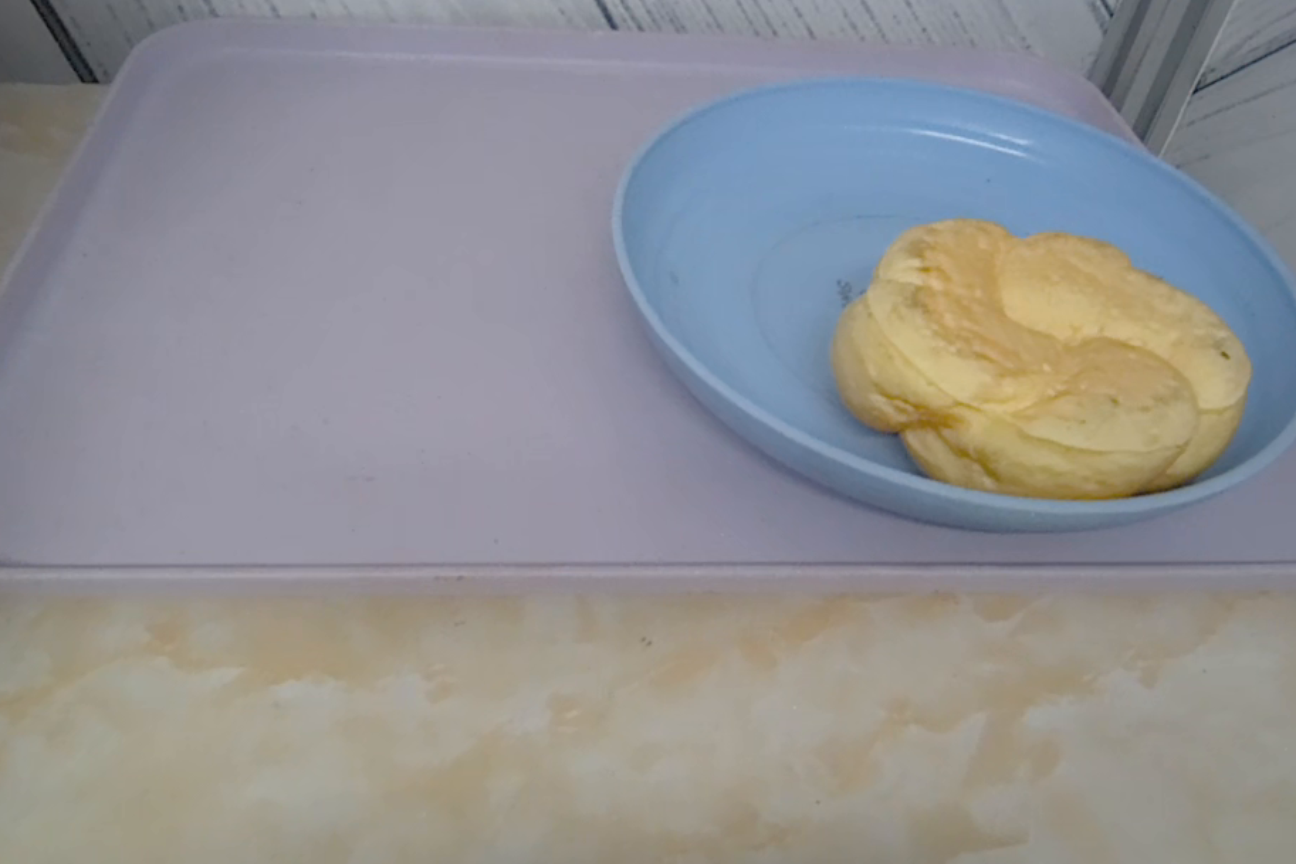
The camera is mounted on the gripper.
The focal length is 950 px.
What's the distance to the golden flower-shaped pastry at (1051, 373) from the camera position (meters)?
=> roughly 0.219m
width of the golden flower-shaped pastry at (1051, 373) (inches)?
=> roughly 3.7in
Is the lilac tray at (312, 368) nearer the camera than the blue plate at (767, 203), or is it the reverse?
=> the lilac tray
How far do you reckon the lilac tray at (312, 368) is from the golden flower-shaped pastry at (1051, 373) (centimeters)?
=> roughly 18.4cm
